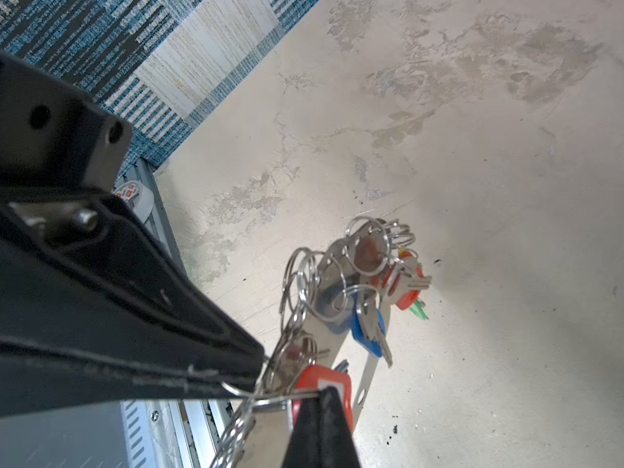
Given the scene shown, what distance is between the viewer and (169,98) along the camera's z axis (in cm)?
58.7

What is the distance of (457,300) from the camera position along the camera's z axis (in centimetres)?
26.2

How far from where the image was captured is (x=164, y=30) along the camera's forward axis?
1.712 feet

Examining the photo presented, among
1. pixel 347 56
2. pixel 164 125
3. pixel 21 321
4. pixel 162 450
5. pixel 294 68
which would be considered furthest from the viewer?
pixel 164 125

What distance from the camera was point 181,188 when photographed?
1.709 feet

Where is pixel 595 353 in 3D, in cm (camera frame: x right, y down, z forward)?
(19.1, 7.5, 21.0)

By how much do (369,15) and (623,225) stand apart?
0.404 m

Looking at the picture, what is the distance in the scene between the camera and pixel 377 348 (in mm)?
143

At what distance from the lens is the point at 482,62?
337 millimetres

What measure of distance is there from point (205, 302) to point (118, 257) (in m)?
0.033

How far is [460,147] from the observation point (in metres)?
0.312

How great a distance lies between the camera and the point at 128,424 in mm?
381

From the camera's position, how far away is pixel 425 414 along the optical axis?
24.4 cm

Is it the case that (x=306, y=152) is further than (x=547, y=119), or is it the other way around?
(x=306, y=152)

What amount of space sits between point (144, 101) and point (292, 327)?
1.967ft

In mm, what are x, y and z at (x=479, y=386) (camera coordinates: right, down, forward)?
(124, 105, 234)

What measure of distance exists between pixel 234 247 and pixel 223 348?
0.328 metres

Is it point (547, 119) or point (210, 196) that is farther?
point (210, 196)

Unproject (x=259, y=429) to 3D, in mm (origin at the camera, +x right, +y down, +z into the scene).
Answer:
(-17, 58, 102)

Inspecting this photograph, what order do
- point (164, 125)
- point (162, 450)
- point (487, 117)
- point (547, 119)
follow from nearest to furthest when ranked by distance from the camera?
1. point (547, 119)
2. point (487, 117)
3. point (162, 450)
4. point (164, 125)

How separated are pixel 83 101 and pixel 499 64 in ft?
1.228

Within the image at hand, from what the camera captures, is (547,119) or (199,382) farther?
(547,119)

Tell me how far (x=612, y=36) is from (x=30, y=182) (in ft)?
1.418
